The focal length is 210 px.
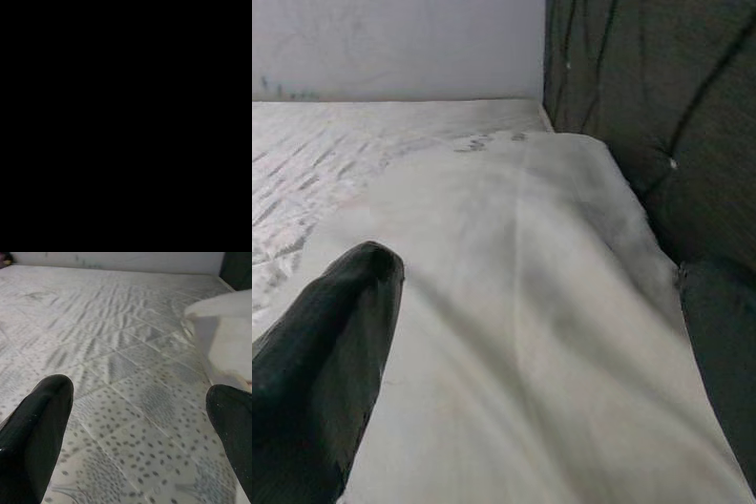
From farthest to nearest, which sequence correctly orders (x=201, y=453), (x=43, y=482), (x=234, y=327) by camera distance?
(x=234, y=327)
(x=201, y=453)
(x=43, y=482)

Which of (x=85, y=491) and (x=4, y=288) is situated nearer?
(x=85, y=491)

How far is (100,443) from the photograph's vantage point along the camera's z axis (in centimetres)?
32.9

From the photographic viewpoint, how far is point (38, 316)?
0.700 m

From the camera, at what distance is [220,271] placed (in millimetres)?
1210

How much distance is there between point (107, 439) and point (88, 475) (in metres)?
0.063

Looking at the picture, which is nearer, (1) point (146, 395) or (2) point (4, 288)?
(1) point (146, 395)

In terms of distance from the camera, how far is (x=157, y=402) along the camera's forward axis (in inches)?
16.13

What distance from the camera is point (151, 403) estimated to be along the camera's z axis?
40.6cm

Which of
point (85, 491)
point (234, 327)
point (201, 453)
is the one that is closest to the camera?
point (85, 491)

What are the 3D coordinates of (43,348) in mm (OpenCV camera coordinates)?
(-210, -76, 544)

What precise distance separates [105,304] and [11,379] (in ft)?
1.624

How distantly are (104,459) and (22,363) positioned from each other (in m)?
0.313

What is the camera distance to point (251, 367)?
12.06 inches

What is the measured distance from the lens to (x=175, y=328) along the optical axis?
68.0cm

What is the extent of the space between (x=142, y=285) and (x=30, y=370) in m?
0.786

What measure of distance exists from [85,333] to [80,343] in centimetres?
6.3

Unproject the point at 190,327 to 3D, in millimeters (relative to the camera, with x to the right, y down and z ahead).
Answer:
(182, -142, 600)

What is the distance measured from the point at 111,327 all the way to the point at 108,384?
0.900 feet

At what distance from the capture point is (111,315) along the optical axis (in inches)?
28.89

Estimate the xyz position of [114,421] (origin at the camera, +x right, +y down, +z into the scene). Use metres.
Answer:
(-0.019, 0.075, 0.365)

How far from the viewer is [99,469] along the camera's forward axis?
0.972 ft
